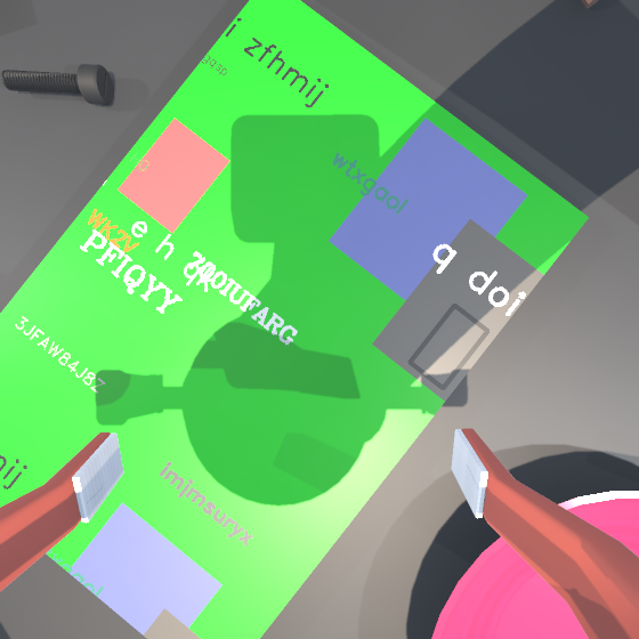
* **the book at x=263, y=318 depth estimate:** 15.9 centimetres
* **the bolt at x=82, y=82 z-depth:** 16.5 centimetres
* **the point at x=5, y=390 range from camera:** 16.1 centimetres
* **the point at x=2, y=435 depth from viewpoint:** 16.0 centimetres
